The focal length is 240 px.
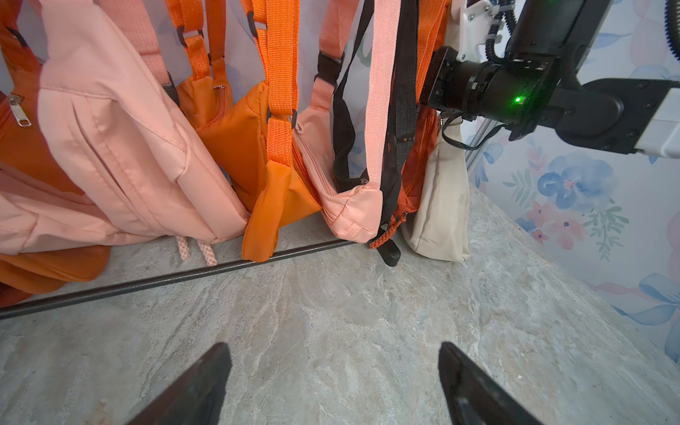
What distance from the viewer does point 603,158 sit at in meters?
0.571

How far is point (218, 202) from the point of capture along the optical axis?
9.44 inches

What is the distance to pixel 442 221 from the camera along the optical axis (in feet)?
1.457

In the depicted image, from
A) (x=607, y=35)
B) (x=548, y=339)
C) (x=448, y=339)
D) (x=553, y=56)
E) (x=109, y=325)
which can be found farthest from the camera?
(x=607, y=35)

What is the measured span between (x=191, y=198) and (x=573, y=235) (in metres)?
0.877

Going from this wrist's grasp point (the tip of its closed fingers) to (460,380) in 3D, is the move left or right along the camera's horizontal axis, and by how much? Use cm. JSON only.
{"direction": "right", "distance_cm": 4.1}

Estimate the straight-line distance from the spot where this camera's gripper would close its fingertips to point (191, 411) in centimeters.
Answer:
5.0

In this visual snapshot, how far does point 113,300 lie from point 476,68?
0.549 meters

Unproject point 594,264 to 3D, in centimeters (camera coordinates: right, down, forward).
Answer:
(65.8, 11.4, 60.3)

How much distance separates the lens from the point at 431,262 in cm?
50.4

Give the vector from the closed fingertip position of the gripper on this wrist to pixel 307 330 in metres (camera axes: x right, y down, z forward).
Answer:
(-0.040, 0.106, 0.254)

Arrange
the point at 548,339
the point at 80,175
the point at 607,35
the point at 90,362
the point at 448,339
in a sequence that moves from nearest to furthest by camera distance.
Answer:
the point at 80,175 → the point at 90,362 → the point at 448,339 → the point at 548,339 → the point at 607,35

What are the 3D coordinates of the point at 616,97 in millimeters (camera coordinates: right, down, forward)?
(254, -101, 214)

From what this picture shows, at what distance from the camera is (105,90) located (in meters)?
0.167

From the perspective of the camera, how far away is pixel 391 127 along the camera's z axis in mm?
272

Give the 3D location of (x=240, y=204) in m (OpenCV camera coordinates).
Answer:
(-0.107, -0.012, 0.268)

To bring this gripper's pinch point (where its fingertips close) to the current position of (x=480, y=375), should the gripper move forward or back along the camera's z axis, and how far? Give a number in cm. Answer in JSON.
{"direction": "back", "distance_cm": 2.2}

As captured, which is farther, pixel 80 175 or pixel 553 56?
pixel 553 56

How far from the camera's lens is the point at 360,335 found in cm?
36.2

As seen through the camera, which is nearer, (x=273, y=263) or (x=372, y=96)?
(x=372, y=96)

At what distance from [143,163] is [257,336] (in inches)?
9.43

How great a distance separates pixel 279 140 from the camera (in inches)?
8.06

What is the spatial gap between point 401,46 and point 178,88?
0.845 ft

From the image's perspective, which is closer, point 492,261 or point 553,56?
point 553,56

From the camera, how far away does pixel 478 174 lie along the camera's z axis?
85.8cm

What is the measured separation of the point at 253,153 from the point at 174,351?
25.1cm

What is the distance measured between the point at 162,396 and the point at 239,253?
0.364m
